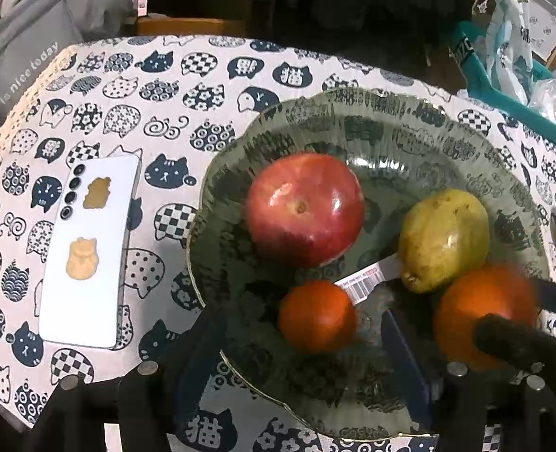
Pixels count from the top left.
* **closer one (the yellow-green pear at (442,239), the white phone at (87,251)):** The yellow-green pear.
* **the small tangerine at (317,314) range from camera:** 0.147 meters.
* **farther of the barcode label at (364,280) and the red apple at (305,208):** The barcode label.
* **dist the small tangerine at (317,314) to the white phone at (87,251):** 0.172 meters.
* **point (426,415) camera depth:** 0.060 meters.
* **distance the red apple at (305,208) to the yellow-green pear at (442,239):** 0.082 meters.
